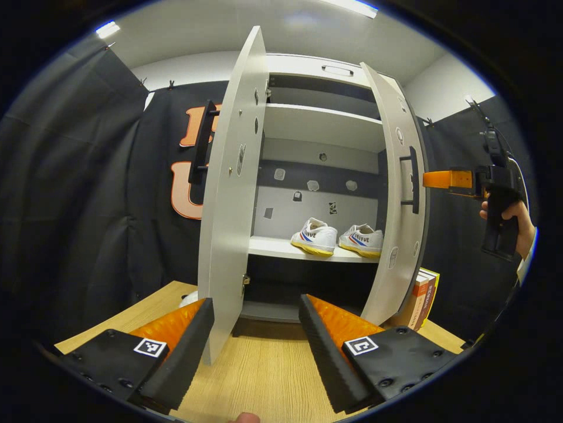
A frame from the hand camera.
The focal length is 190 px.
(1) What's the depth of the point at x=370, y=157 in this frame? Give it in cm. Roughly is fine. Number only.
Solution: 73
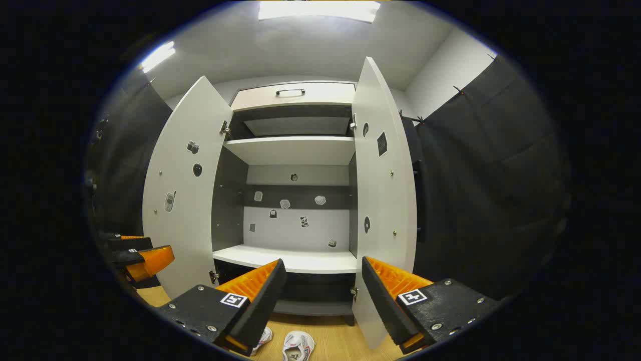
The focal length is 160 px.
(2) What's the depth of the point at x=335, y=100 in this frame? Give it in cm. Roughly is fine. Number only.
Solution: 51
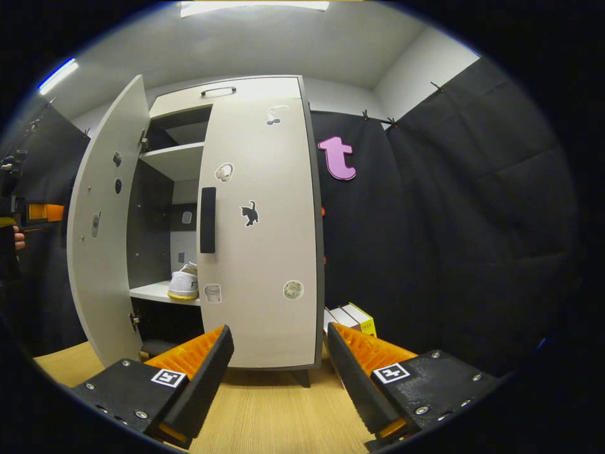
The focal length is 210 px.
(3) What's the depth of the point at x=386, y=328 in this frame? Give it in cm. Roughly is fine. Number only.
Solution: 84
